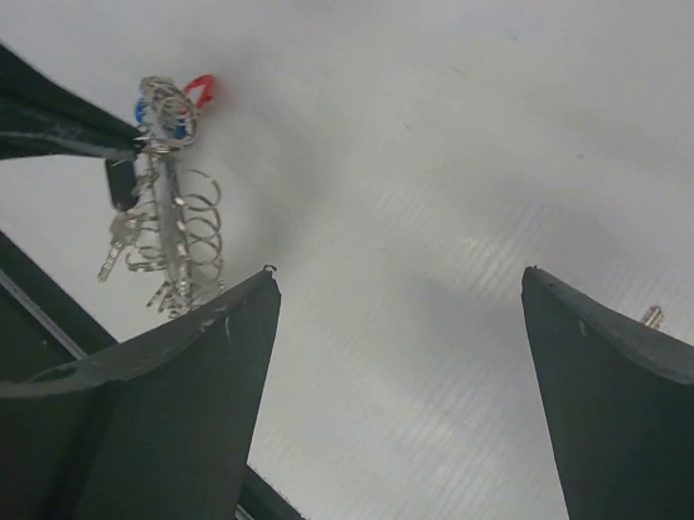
Which direction, left or right, would the small key at (124, 229) need to go to end up on the other side of the black strip at (261, 501) as seen by the camera?

right

To grab the black strip at (261, 501) from the side while staying clear of the small key at (124, 229), approach from its left or right side, camera's view?

right

